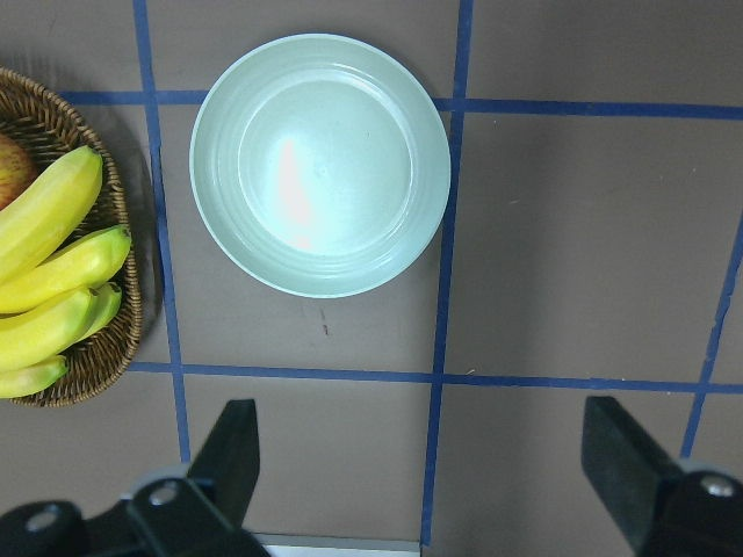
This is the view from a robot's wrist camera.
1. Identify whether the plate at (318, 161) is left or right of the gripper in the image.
Confirmed: left.
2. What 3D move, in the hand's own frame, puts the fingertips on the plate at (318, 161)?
It's 6.6 centimeters to the left, 7.2 centimeters up and 28.3 centimeters forward in the gripper's frame.
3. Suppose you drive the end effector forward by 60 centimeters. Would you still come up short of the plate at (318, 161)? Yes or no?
no
